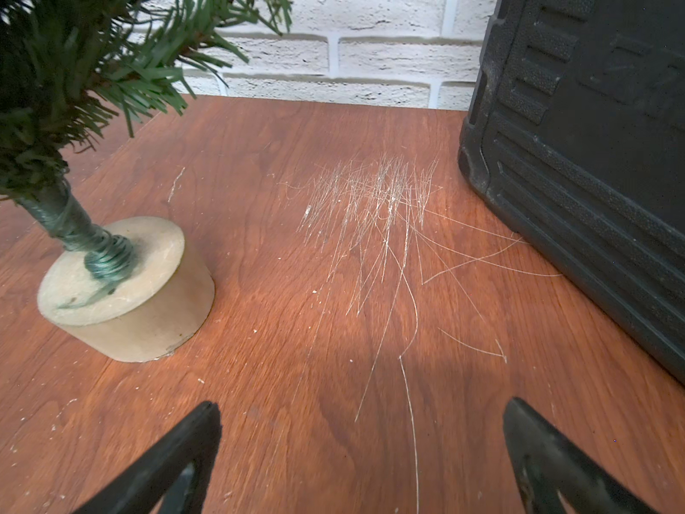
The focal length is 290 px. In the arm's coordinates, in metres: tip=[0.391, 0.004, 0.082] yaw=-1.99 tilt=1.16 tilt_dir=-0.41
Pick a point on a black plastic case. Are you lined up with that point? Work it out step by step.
Black plastic case: pixel (633, 178)
Spot straight below the gripper: (368, 451)
Gap right in the picture ≈ 0.137 m
Gap up in the picture ≈ 0.100 m
Picture right, in the arm's axes = (cos(yaw), sin(yaw)) = (cos(-1.99), sin(-1.99)) = (-0.407, -0.913)
Picture up, in the arm's axes = (-sin(yaw), cos(yaw)) = (0.913, -0.407)
Move = gap right · picture right + gap up · picture up = 0.137 · (-0.407, -0.913) + 0.100 · (0.913, -0.407) = (0.036, -0.166) m
Goal = tip + move = (0.391, 0.004) + (0.036, -0.166) = (0.427, -0.162) m
Distance to move = √(0.036² + (-0.166)²) = 0.170 m
Lined up (within 0.02 m)? 0.170 ≥ 0.02, so no
